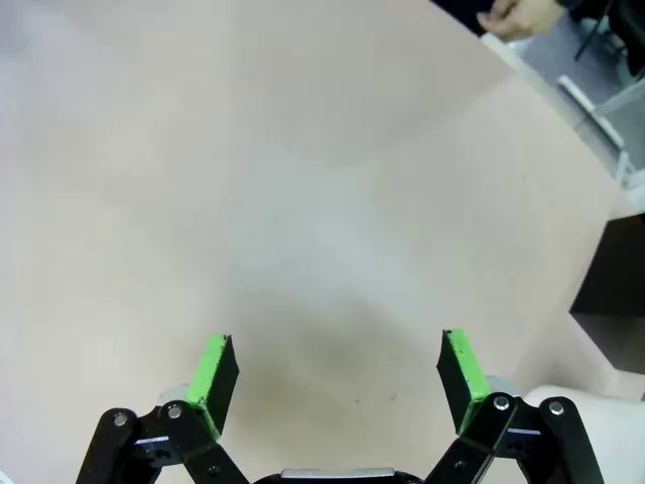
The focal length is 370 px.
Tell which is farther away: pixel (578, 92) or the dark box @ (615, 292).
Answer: Pixel (578, 92).
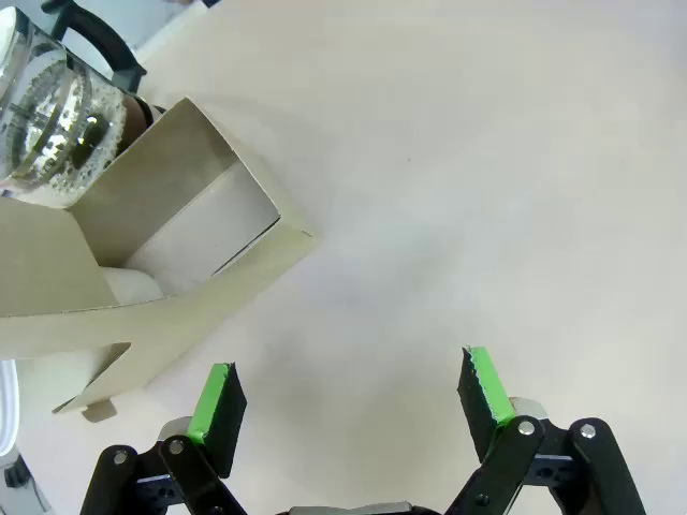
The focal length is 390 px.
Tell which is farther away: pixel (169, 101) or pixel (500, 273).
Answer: Pixel (169, 101).
